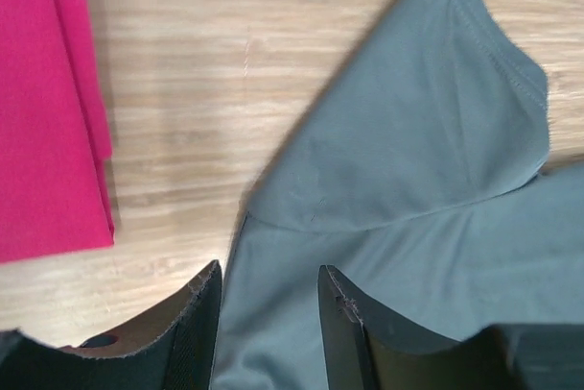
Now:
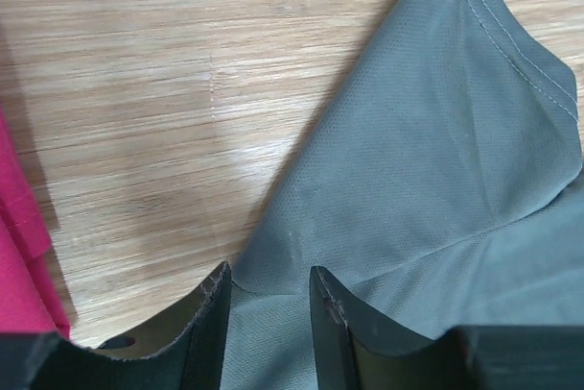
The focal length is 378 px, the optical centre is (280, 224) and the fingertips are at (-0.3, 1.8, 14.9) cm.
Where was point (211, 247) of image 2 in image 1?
[233, 182]
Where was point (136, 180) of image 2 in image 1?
[181, 117]
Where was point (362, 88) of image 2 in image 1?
[366, 67]
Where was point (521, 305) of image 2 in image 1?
[501, 285]
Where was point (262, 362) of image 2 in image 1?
[266, 290]
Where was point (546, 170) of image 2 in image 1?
[520, 152]
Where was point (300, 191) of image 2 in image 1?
[309, 145]
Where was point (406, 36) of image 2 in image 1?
[403, 28]
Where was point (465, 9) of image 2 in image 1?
[454, 11]
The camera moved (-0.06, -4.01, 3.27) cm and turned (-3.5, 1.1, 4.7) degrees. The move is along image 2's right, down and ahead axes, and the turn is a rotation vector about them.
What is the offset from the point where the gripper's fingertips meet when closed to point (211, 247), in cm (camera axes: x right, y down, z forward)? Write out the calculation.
Match in image 1: (233, 182)
Lens distortion: small
Without the rotation = (233, 182) rotated by (3.5, -1.1, -4.7) degrees = (221, 163)
Disparity in y = 163 − 247 = -84 px
Pixels from centre = 163 − 224 = -61 px
Depth = (focal length × move down − pixels from centre × move ahead) ÷ disparity = (378 × (-4.01) − (-61) × 3.27) ÷ (-84) = (-1515.78 − (-199.47)) ÷ (-84) = -1316.31 ÷ (-84) = 15.7 cm
Right of the camera = (x − centre x) × depth ÷ focal length = (211 − 280) × 15.7 ÷ 378 = -2.9 cm
Down from the camera = (y − centre y) × depth ÷ focal length = (247 − 224) × 15.7 ÷ 378 = 1.0 cm
From the fingertips = (right, down, depth) − fingertips = (-2.9, 1.0, 15.7) − (-0.3, 1.8, 14.9) = (-2.6, -0.8, 0.8) cm
Between the fingers? maybe
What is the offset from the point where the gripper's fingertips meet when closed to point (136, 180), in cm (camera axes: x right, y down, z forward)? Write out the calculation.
Match in image 1: (181, 117)
Lens distortion: small
Without the rotation = (181, 117) rotated by (3.5, -1.1, -4.7) degrees = (162, 100)
Disparity in y = 100 − 180 = -80 px
Pixels from centre = 100 − 224 = -124 px
Depth = (focal length × move down − pixels from centre × move ahead) ÷ disparity = (378 × (-4.01) − (-124) × 3.27) ÷ (-80) = (-1515.78 − (-405.48)) ÷ (-80) = -1110.3 ÷ (-80) = 13.9 cm
Right of the camera = (x − centre x) × depth ÷ focal length = (136 − 280) × 13.9 ÷ 378 = -5.3 cm
Down from the camera = (y − centre y) × depth ÷ focal length = (180 − 224) × 13.9 ÷ 378 = -1.6 cm
From the fingertips = (right, down, depth) − fingertips = (-5.3, -1.6, 13.9) − (-0.3, 1.8, 14.9) = (-5.0, -3.4, -1.0) cm
Between the fingers? no
